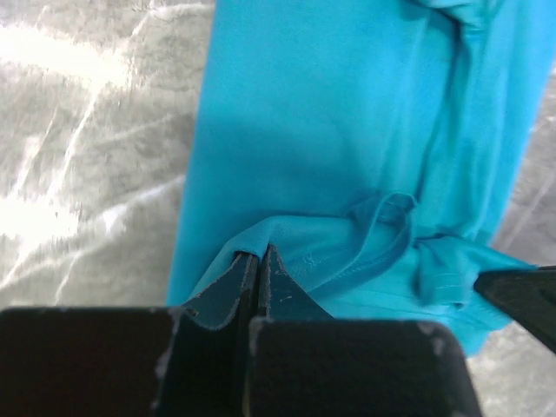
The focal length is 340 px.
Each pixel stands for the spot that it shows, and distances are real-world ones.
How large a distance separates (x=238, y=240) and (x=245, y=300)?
0.254 ft

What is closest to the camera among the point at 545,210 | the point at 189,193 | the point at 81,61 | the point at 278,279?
the point at 278,279

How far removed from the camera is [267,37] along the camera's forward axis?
0.529 feet

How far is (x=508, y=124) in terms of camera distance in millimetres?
219

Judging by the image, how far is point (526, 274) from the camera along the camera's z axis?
19.9cm

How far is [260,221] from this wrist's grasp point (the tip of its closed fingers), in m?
0.034

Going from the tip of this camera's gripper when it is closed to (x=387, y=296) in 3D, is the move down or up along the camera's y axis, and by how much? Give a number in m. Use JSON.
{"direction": "down", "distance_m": 0.035}

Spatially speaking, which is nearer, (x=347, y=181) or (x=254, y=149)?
(x=254, y=149)

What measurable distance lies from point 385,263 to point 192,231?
0.110 m

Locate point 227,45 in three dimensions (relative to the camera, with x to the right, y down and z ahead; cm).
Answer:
(-2.3, -7.6, 15.7)

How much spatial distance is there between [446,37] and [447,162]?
7.2cm

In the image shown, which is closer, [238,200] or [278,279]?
[278,279]

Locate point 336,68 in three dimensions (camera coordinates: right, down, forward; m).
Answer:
(0.031, -0.074, 0.177)

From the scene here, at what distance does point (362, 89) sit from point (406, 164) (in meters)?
0.054

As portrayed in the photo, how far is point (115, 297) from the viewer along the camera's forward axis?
169mm

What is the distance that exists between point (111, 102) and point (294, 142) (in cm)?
8.8

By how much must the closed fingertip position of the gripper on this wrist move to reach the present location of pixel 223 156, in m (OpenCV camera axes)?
(-0.020, -0.044, 0.018)

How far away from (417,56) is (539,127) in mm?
132

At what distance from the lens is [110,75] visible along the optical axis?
14.4cm

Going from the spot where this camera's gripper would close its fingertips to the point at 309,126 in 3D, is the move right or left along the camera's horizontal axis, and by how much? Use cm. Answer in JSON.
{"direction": "right", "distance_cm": 2.3}

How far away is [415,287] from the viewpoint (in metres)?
0.210

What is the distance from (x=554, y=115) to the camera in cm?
25.2

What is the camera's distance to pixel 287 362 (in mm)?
31

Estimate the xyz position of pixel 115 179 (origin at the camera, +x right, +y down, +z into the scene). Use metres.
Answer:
(-0.074, -0.014, 0.155)

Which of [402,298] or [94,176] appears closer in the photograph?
[94,176]

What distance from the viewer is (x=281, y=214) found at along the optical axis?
18.4 cm

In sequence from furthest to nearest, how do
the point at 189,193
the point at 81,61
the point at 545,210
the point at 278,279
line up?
the point at 545,210 → the point at 189,193 → the point at 81,61 → the point at 278,279
